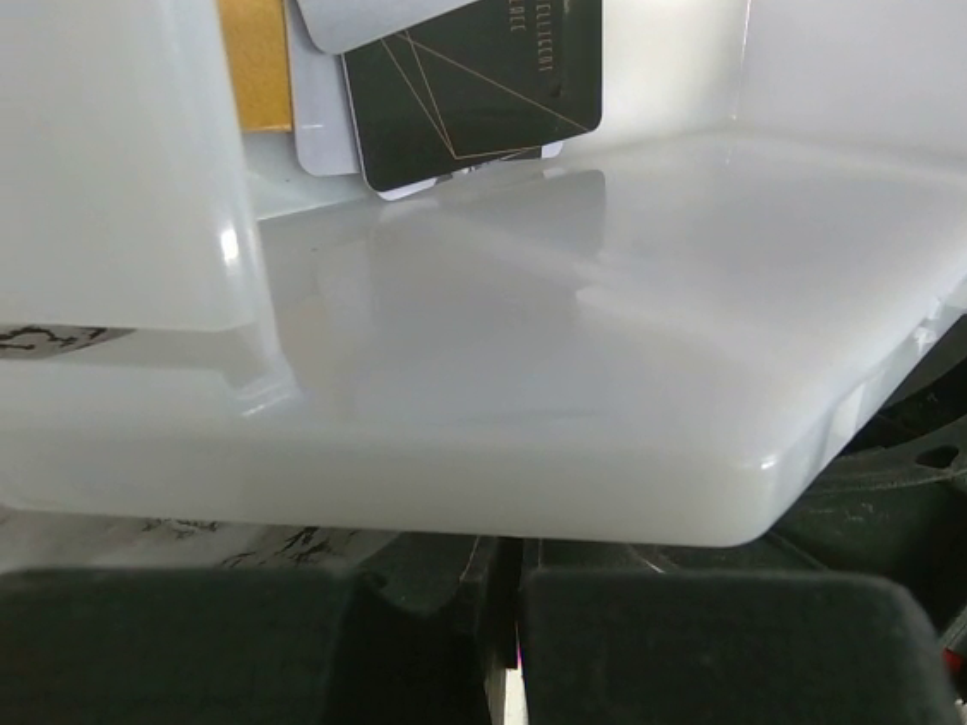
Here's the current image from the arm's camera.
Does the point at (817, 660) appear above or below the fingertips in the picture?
below
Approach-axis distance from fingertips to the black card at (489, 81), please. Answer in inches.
1.0 inches
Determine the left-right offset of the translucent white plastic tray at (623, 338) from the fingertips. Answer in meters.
0.013 meters to the right
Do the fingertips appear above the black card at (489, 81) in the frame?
no
